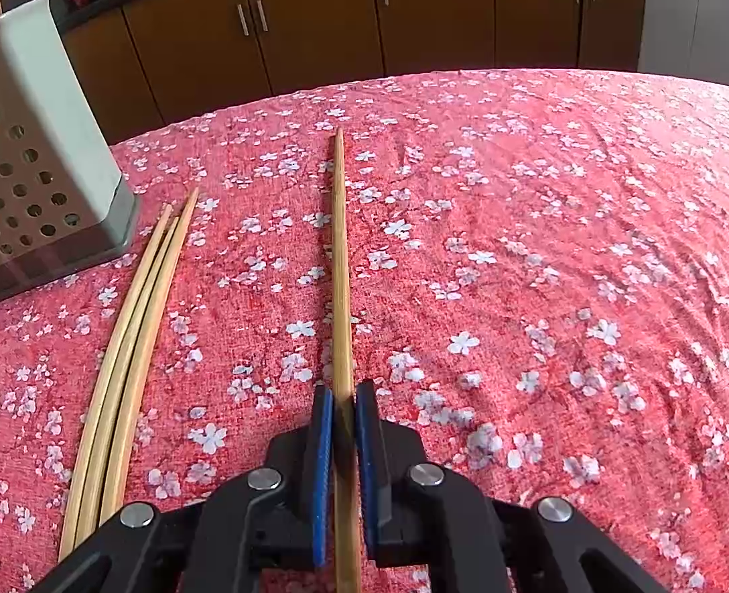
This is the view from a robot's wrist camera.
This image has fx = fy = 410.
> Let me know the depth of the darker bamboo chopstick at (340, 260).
About 16.5 cm from the camera.
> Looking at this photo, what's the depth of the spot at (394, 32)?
About 110.6 cm.
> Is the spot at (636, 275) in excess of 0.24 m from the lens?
No
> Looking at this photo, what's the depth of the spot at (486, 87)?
27.2 cm, roughly.
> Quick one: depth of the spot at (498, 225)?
Depth: 17.5 cm.
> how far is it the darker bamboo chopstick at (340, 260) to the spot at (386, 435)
Roughly 8.9 cm in a straight line.
